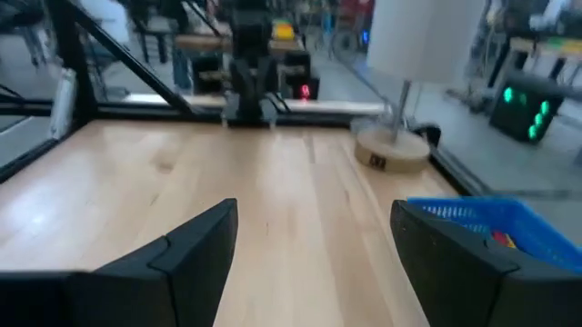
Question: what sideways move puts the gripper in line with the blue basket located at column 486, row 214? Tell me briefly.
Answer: Maybe 9.6 inches to the right.

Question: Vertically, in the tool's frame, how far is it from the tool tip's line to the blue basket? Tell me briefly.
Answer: You need 5.5 inches down.

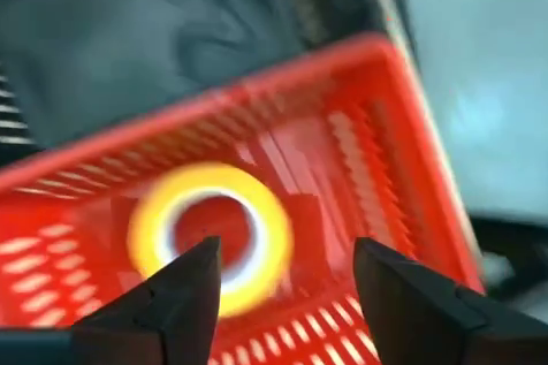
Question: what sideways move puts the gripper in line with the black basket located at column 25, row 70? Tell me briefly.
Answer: Maybe 4.3 inches to the left.

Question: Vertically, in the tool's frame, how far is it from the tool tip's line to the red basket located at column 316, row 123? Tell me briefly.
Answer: You need 1.0 inches up.

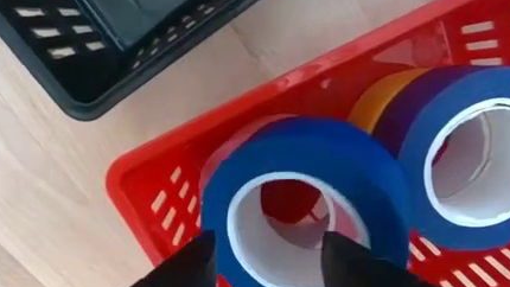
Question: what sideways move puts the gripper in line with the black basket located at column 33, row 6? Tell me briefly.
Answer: Maybe 2.8 inches to the left.

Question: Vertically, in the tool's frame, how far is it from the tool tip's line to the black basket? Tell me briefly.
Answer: You need 2.6 inches up.

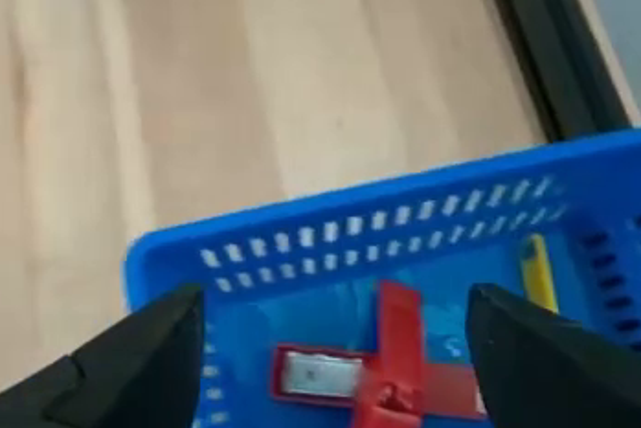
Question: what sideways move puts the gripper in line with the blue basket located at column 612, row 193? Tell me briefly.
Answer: Maybe 3.4 inches to the right.

